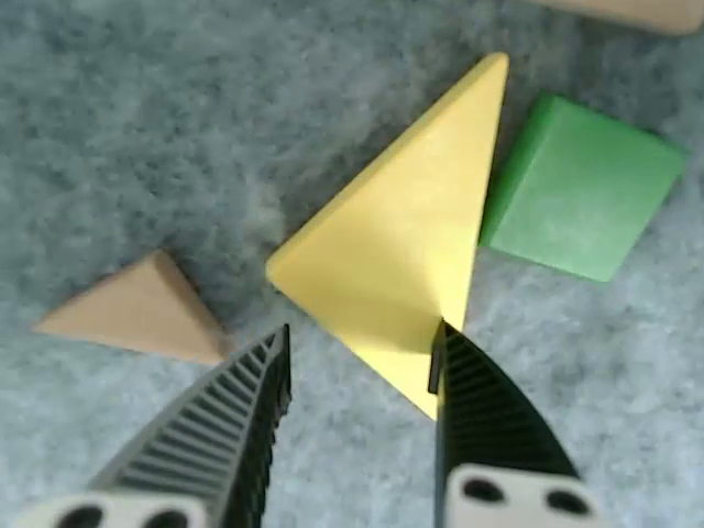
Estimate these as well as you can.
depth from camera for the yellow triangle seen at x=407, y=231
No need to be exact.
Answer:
Approximately 12 cm.
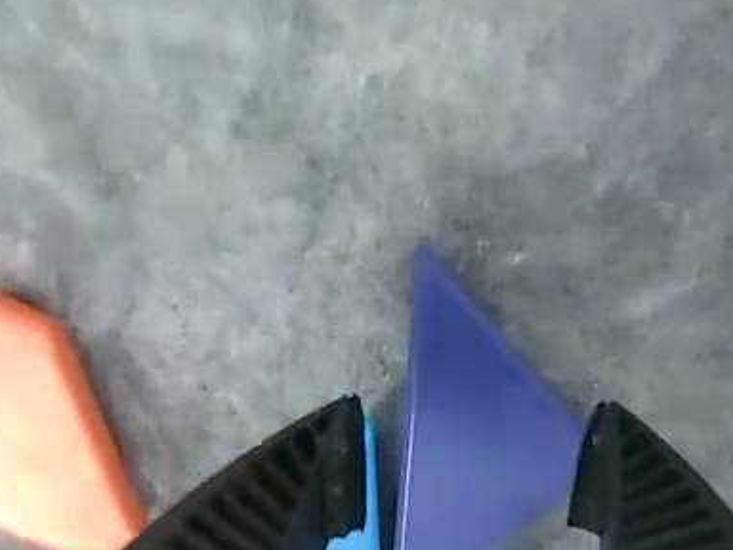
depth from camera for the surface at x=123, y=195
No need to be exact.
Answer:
Approximately 15 cm.
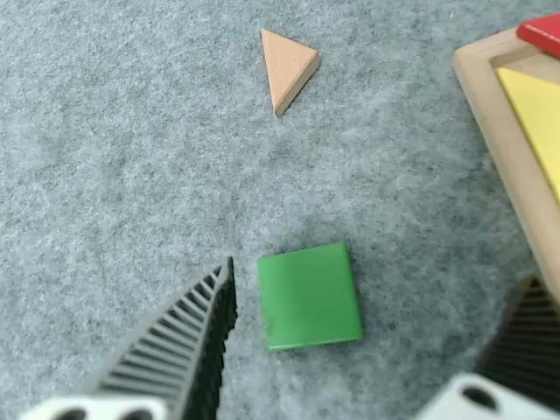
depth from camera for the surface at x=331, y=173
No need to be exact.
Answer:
Approximately 16 cm.
